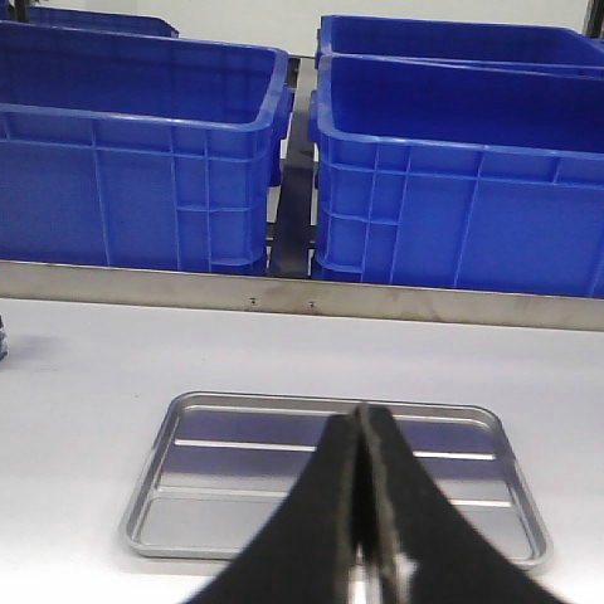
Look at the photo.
Q1. Does reaching the tray @ (228, 456) mean moving the hand left or right?
A1. Left

Q2. How much farther forward along the approach axis is the tray @ (228, 456) than the fingertips (cm)? A rough figure will do.
A2. Around 24 cm

